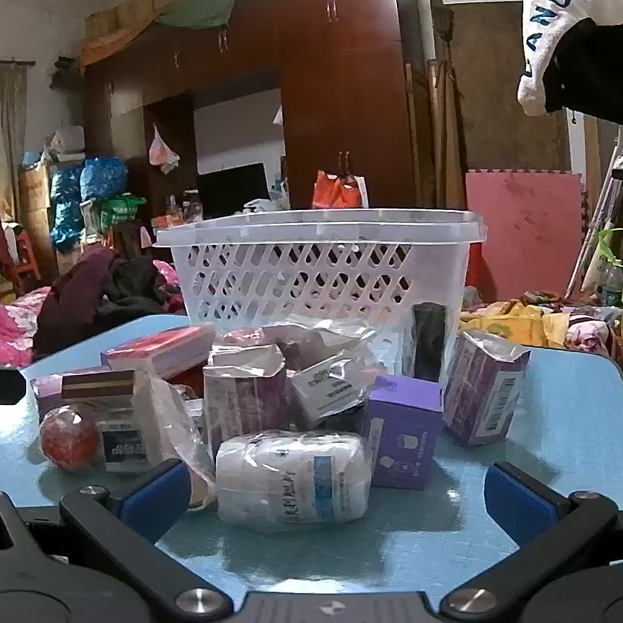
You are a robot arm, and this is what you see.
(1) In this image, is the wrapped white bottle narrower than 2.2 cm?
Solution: no
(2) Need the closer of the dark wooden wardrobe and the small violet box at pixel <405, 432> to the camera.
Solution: the small violet box
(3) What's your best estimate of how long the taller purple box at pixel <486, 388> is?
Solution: 6.8 cm
